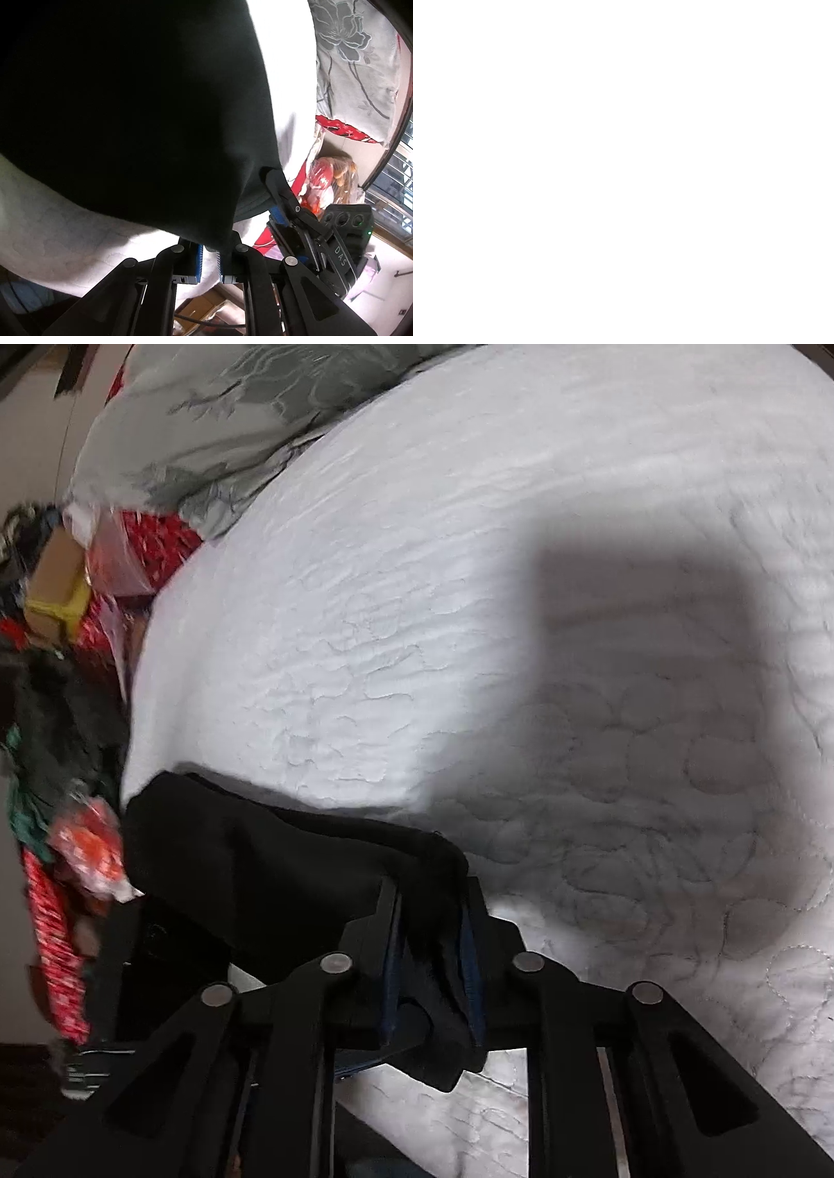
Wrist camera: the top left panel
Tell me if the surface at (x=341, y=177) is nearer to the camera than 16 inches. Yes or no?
No.

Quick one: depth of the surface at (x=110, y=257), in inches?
Approximately 3.2 inches.

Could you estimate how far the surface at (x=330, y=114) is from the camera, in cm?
Approximately 34.6 centimetres.

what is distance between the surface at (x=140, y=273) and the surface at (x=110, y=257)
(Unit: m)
Approximately 0.038 metres.

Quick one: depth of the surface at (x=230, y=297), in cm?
Approximately 179.9 centimetres.

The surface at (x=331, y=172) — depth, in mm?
Approximately 665 millimetres.

